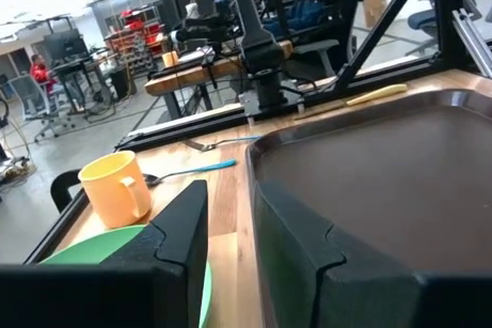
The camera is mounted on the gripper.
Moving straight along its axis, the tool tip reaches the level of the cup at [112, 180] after 33 cm.
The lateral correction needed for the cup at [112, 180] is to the left.
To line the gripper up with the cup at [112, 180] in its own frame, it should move 14 cm left and 16 cm down.
